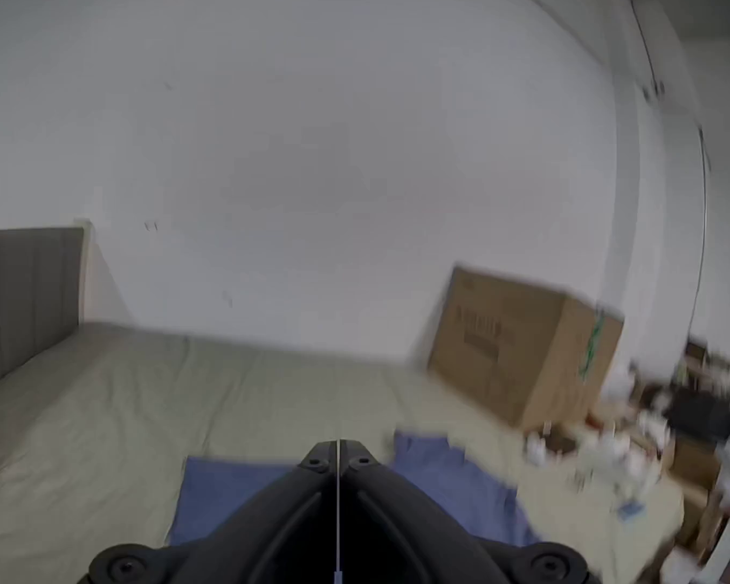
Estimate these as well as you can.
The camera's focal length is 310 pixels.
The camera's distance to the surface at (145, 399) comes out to 56.5 cm.
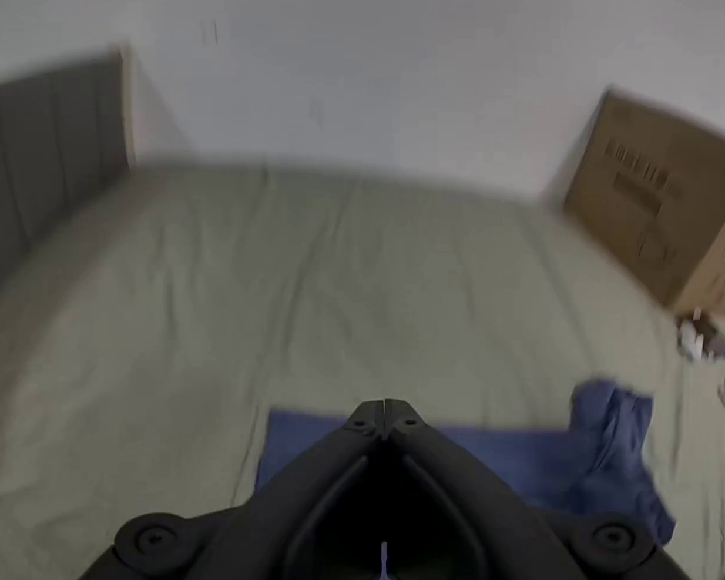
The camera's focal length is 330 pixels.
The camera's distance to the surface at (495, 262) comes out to 64.6 cm.
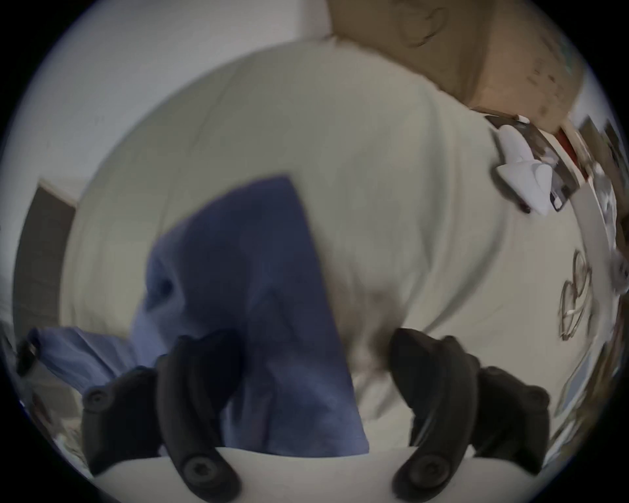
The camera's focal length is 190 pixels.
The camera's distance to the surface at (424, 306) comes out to 8.7 cm.
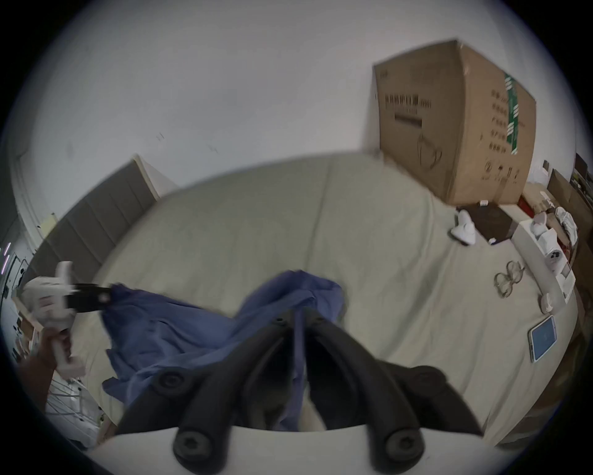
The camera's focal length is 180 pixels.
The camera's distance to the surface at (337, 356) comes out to 6.1 cm.
